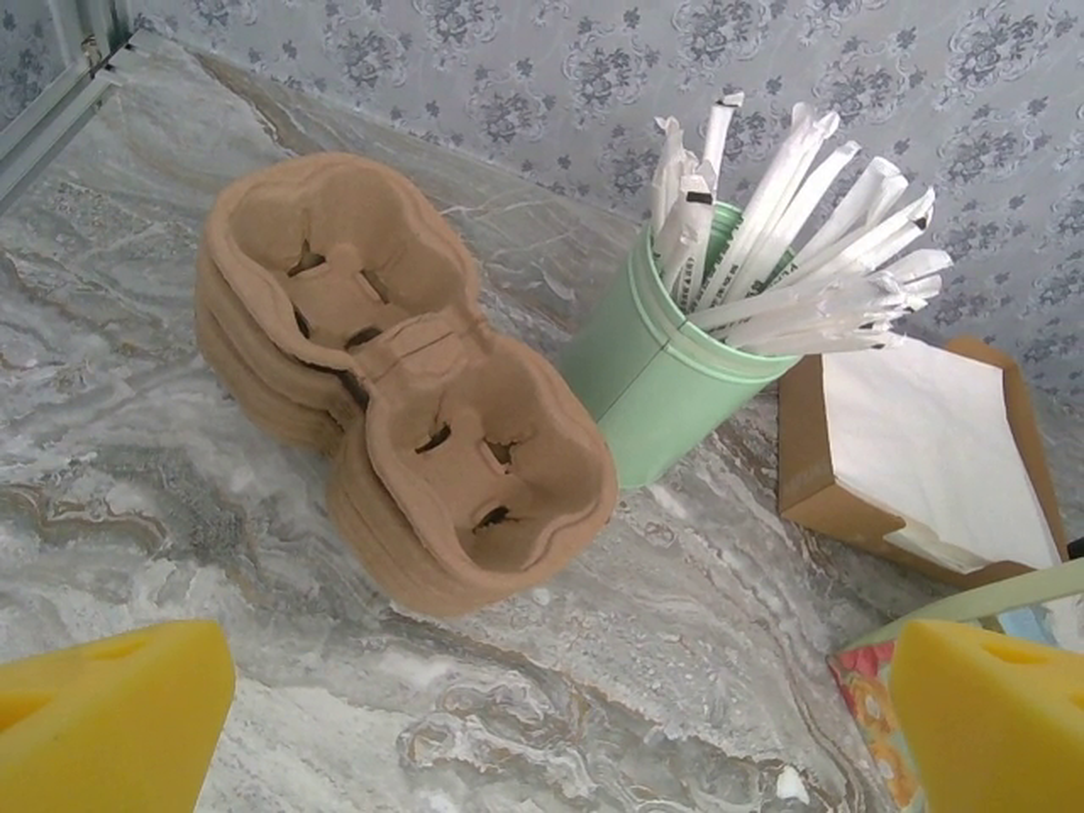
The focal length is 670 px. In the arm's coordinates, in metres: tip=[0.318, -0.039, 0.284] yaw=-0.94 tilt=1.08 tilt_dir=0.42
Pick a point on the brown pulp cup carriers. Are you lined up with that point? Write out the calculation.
Brown pulp cup carriers: at (398, 422)
Spot straight below the gripper: (350, 789)
Offset right in the picture ≈ -0.013 m (measured parallel to the ground, though from here the point appears right of the landing spot)
Offset up in the picture ≈ 0.128 m
Picture right, in the arm's axes = (cos(yaw), sin(yaw)) = (cos(-0.94), sin(-0.94)) = (0.590, -0.808)
Picture up, in the arm's axes = (-sin(yaw), cos(yaw)) = (0.808, 0.590)
Move = offset right * picture right + offset up * picture up = -0.013 * (0.590, -0.808) + 0.128 * (0.808, 0.590) = (0.096, 0.086) m
Goal = tip + move = (0.318, -0.039) + (0.096, 0.086) = (0.414, 0.047) m
Length of the move = sqrt(0.096^2 + 0.086^2) = 0.129 m
Lined up (within 0.02 m)? 0.129 >= 0.02, so no
